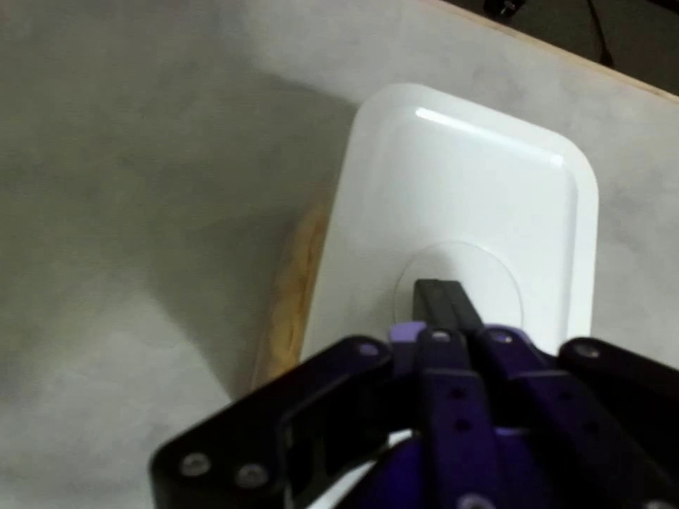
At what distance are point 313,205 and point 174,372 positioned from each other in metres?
0.133

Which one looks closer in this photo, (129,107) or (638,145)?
(129,107)

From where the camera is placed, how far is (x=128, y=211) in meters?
0.311

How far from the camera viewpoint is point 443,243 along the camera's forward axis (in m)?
0.182

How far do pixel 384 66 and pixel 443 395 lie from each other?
327 mm

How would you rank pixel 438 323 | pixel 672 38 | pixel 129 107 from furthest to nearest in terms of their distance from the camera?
pixel 672 38, pixel 129 107, pixel 438 323

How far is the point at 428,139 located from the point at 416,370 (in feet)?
0.327

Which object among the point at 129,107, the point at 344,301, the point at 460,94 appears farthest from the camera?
the point at 460,94

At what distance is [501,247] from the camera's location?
0.612 ft

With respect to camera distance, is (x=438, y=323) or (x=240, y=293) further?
(x=240, y=293)

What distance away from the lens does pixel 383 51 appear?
0.382 metres

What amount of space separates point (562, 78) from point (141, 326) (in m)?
0.373

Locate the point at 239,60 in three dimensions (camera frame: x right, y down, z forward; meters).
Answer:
(-0.067, -0.130, 0.349)

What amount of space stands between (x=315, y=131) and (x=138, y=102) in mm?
112

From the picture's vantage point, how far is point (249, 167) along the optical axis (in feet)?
1.103

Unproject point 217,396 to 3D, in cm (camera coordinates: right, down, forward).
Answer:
(-7.1, 8.4, 30.6)

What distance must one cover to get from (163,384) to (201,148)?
0.476ft

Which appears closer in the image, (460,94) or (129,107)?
(129,107)

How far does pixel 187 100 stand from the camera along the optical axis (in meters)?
0.334

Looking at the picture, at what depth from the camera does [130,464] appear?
11.32 inches

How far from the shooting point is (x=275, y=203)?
33.6cm

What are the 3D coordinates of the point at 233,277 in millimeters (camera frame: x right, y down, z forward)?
(-65, 14, 320)

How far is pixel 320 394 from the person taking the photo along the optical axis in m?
0.103
